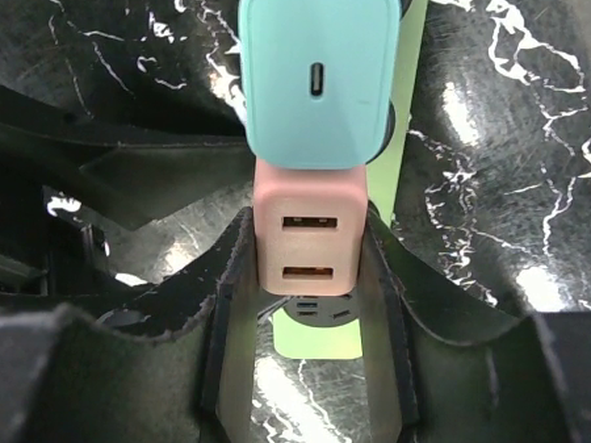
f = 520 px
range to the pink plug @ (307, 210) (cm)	11.7
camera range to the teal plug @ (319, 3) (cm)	9.2
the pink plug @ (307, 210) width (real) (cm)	2.5
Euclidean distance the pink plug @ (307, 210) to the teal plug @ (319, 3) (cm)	4.7
